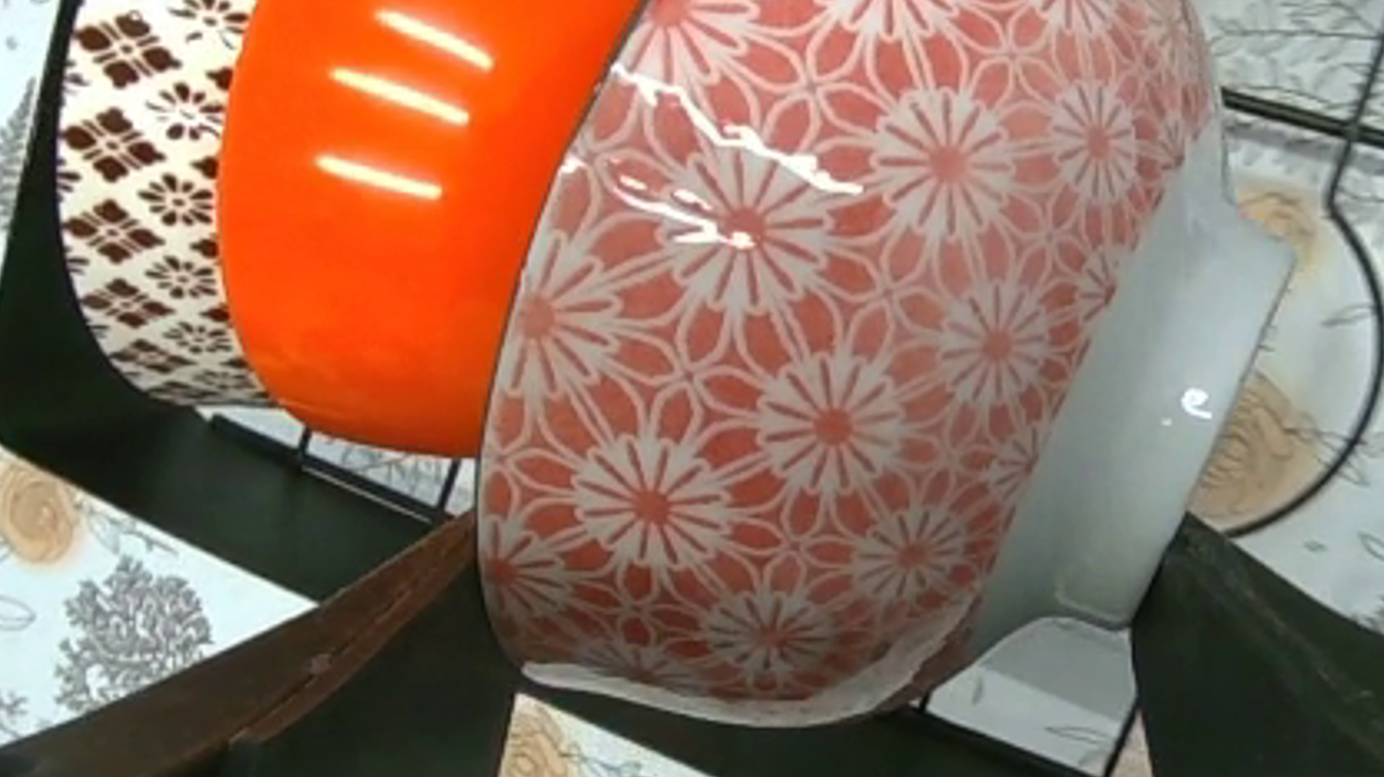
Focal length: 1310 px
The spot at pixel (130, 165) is 11.8 centimetres above the work surface.
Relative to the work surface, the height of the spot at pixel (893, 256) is 15.1 centimetres.
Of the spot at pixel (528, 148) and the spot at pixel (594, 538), the spot at pixel (594, 538) is higher.
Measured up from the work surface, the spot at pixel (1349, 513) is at 0.0 centimetres.
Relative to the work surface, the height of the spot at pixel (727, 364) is 15.5 centimetres.
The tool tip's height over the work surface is 11.4 centimetres.
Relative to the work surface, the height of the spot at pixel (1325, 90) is 0.0 centimetres.
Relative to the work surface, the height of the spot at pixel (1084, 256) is 13.9 centimetres.
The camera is 25.5 centimetres above the work surface.
